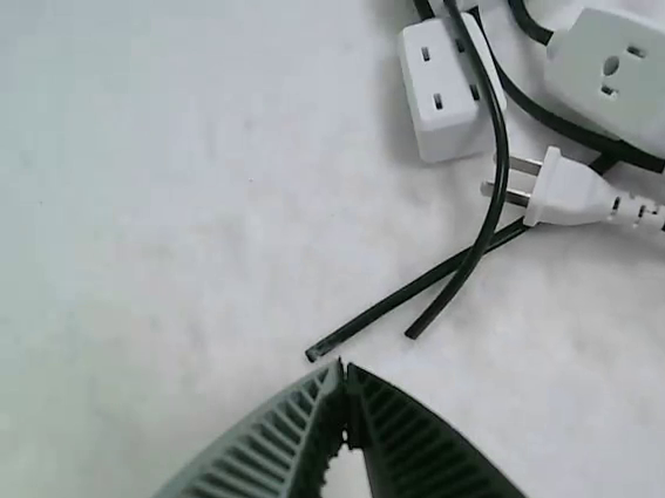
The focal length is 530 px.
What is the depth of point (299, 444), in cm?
10.1
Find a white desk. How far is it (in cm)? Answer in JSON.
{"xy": [177, 177], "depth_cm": 17.8}
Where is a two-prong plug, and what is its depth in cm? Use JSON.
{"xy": [570, 193], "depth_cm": 14.1}
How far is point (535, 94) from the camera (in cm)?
16.3
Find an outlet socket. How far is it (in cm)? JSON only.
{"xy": [445, 73], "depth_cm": 15.6}
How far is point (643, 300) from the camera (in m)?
0.142
